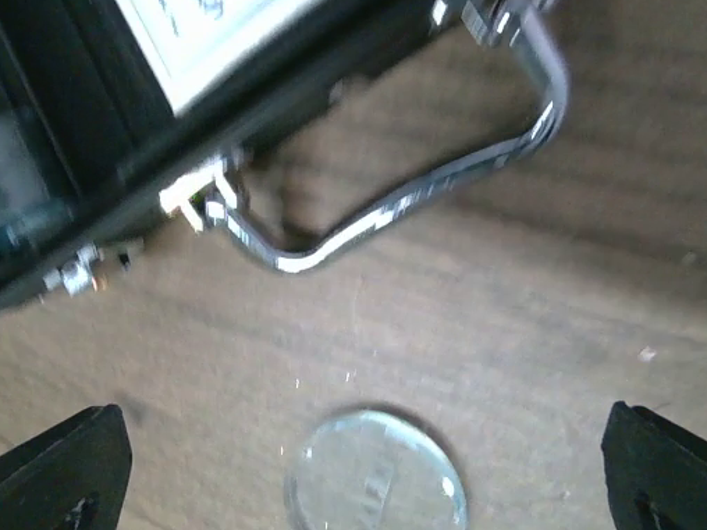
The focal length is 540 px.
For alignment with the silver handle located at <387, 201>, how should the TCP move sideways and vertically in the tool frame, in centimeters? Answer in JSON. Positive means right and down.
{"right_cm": 0.6, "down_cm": -1.7}
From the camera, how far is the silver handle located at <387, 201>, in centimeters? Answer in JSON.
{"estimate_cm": 15.4}
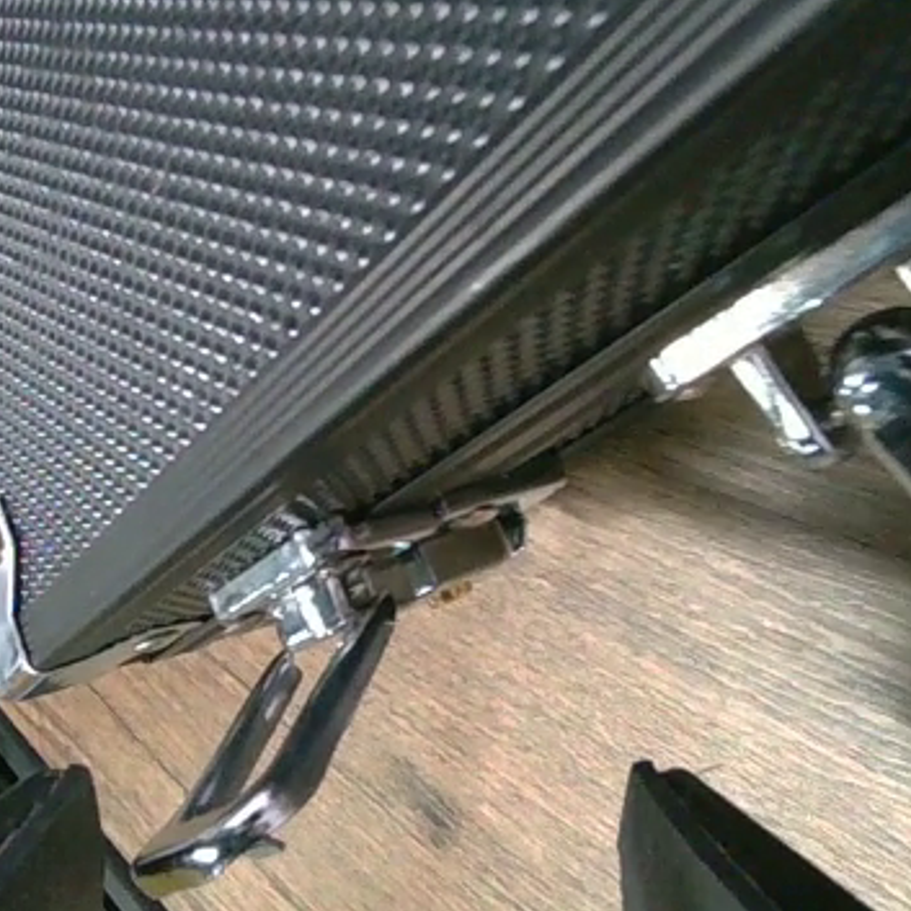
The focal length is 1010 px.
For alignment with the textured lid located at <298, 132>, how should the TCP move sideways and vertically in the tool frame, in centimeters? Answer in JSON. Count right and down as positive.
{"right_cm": -0.5, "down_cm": -6.3}
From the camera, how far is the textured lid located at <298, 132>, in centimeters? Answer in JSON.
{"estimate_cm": 7.1}
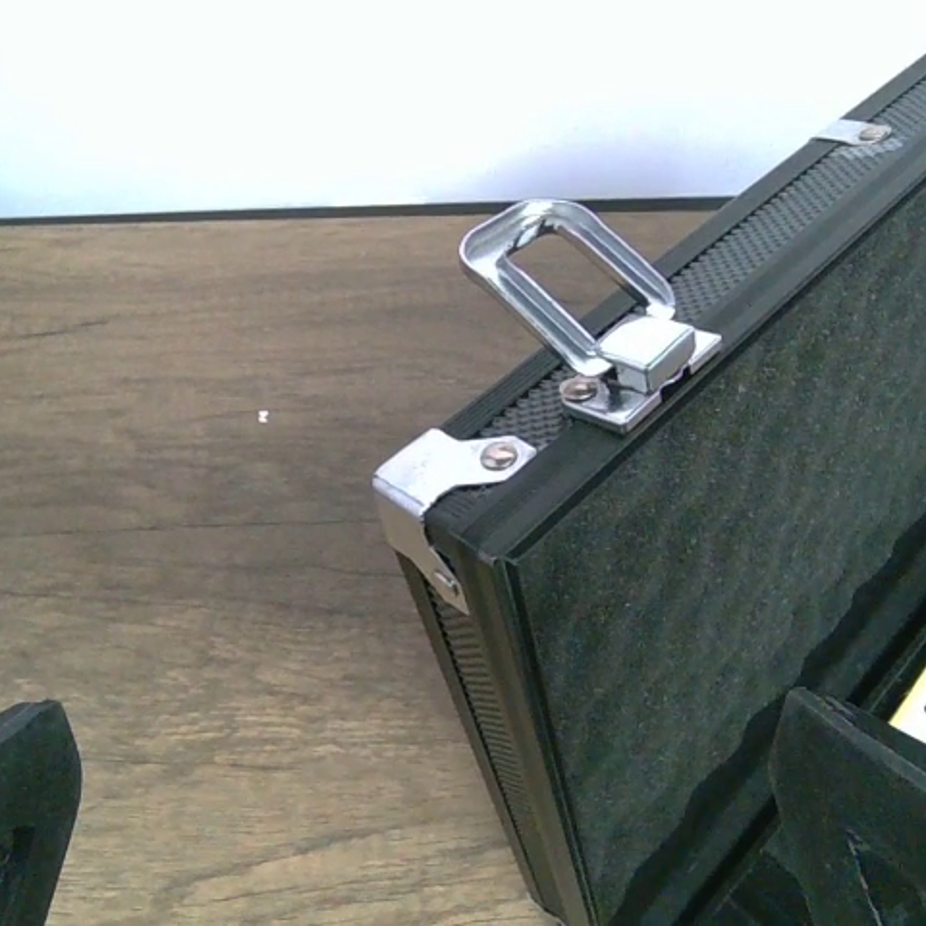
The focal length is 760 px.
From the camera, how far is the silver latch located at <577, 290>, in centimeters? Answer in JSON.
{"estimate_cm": 45.2}
